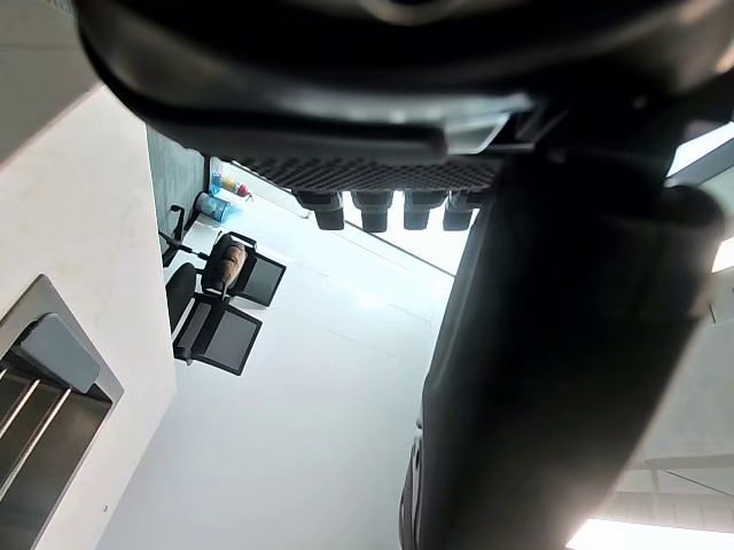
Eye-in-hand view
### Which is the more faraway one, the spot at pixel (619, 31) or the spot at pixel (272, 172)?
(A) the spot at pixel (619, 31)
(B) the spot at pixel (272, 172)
(B) the spot at pixel (272, 172)

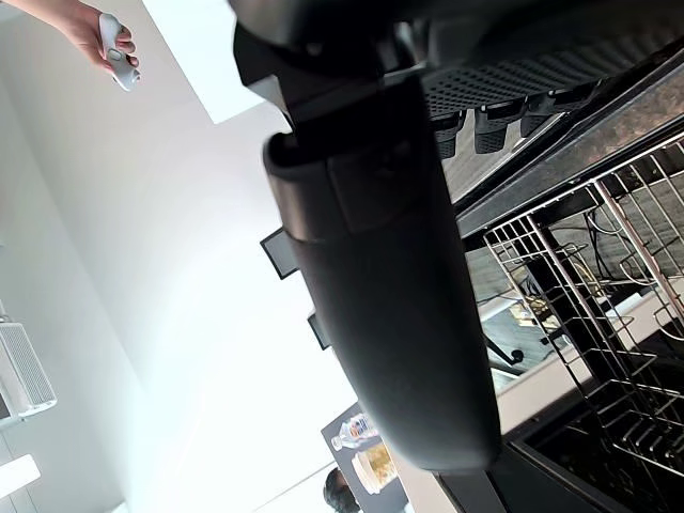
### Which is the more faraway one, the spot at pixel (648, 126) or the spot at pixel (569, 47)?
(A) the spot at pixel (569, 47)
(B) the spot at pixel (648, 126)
(B) the spot at pixel (648, 126)

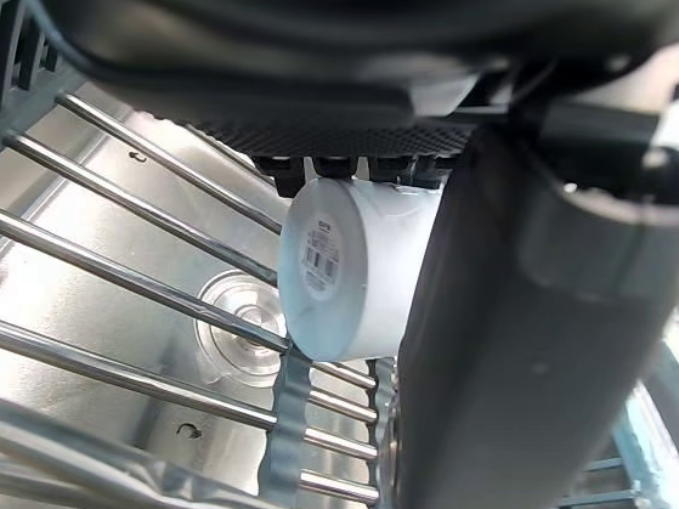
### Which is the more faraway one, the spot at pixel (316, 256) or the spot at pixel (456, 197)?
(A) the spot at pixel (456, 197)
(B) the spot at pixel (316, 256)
(B) the spot at pixel (316, 256)

